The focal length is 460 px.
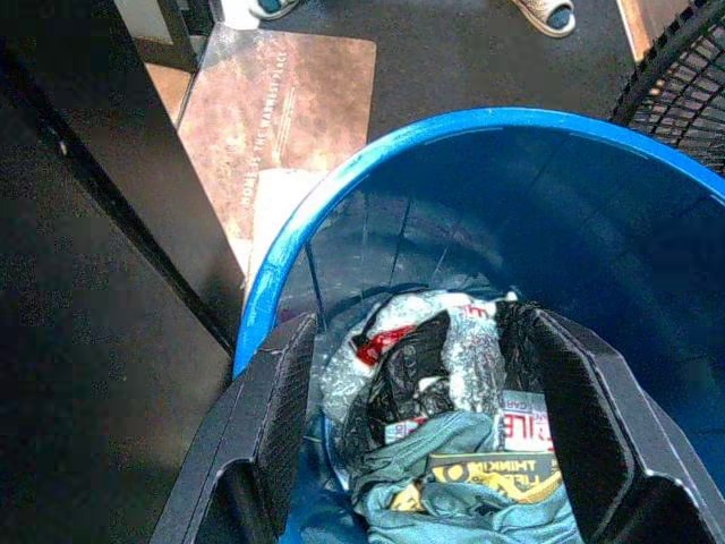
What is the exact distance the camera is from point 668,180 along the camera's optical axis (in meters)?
0.275

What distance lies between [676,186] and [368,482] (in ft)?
1.020

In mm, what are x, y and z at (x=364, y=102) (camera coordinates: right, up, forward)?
(-3, 354, 967)

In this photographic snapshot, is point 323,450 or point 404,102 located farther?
point 404,102

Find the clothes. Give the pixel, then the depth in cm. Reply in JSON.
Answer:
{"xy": [442, 387], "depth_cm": 38.4}

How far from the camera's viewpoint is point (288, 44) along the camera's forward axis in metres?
1.030

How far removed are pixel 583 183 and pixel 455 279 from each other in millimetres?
162

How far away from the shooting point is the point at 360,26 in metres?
1.069

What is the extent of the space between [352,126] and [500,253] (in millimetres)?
620

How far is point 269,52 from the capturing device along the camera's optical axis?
1.017 metres

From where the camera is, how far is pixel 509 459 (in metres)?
0.348

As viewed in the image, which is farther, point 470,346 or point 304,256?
point 470,346

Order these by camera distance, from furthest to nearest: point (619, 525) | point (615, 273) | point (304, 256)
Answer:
point (615, 273), point (304, 256), point (619, 525)

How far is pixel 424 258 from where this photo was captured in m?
0.404

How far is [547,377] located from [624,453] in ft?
0.105

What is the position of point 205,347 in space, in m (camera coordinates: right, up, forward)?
(-0.161, -0.077, 0.465)

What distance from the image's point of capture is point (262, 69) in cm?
99.4

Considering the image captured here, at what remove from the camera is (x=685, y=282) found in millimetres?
306
